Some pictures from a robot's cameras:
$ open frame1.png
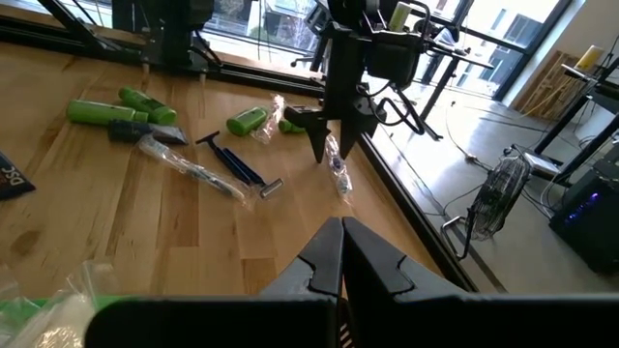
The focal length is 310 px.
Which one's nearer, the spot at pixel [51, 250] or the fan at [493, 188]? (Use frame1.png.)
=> The spot at pixel [51, 250]
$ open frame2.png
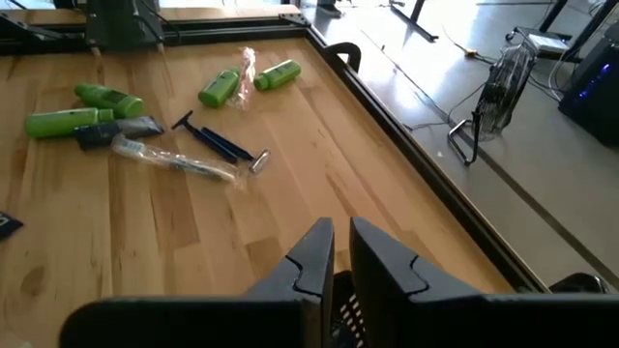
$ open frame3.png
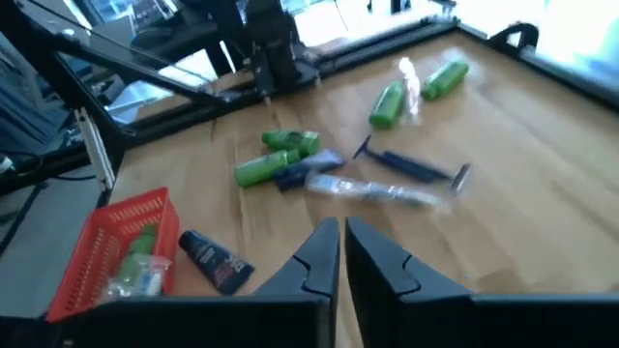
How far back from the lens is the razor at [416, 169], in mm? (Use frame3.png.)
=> 403 mm
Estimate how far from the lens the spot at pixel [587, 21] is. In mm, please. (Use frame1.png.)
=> 4141 mm
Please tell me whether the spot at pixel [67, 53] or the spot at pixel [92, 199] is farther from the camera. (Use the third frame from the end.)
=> The spot at pixel [67, 53]
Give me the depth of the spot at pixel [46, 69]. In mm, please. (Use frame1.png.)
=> 515 mm
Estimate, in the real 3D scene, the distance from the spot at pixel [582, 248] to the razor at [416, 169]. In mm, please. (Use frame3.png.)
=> 182 mm
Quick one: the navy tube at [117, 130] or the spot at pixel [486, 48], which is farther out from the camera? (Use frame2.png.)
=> The spot at pixel [486, 48]
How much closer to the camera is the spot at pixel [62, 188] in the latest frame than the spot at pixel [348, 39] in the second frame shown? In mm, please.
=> 618 mm
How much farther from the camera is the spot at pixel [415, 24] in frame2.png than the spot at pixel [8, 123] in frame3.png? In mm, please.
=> 1012 mm
